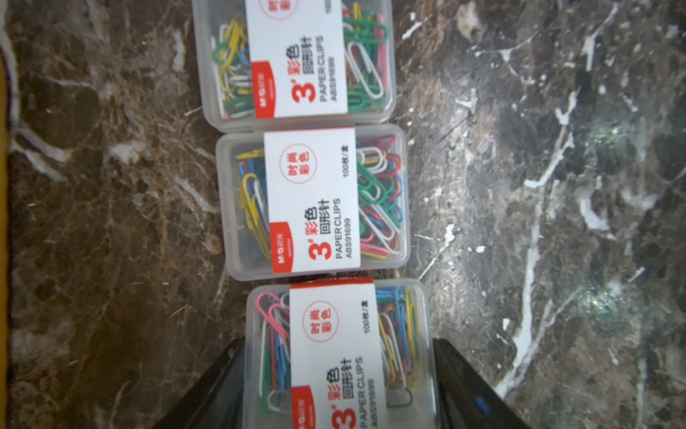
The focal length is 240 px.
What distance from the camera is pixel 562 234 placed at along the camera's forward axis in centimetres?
12.0

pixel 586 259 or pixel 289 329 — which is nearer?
pixel 289 329

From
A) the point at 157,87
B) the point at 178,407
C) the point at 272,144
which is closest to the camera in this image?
the point at 178,407

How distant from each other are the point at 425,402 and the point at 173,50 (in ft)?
0.50

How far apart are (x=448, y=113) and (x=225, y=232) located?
110 mm

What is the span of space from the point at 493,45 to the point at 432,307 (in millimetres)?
120

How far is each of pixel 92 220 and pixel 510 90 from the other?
20.0 cm

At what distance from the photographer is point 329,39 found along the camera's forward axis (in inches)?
3.26

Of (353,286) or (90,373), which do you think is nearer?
(353,286)

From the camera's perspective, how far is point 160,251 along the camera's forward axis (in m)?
0.11

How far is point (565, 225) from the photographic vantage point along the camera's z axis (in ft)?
0.39

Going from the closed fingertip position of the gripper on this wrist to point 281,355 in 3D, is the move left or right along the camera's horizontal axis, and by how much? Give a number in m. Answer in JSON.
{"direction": "left", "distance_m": 0.021}

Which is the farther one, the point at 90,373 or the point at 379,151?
the point at 90,373

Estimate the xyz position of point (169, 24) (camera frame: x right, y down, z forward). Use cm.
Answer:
(-7.4, -7.7, 10.4)

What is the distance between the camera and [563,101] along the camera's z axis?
11.5cm

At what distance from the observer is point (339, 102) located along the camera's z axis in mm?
85

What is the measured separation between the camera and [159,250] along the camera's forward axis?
11.0 centimetres

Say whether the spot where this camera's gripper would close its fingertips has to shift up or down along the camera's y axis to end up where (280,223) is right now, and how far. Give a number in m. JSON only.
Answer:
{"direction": "up", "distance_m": 0.047}

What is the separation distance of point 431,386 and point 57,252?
16.6 centimetres

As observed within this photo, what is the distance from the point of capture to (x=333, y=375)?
8.2 centimetres

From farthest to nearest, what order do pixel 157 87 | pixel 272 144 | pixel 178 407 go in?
pixel 157 87
pixel 272 144
pixel 178 407

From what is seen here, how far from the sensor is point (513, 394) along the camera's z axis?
0.12 metres

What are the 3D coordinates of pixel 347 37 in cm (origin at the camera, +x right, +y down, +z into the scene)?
(0.3, -5.8, 8.4)

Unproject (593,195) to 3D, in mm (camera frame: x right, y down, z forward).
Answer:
(127, -9, 119)

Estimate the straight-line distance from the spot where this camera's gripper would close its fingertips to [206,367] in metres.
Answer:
0.07

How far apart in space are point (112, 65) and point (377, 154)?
0.12 metres

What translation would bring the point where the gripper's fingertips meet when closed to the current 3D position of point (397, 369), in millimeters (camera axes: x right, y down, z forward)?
(21, 2, -9)
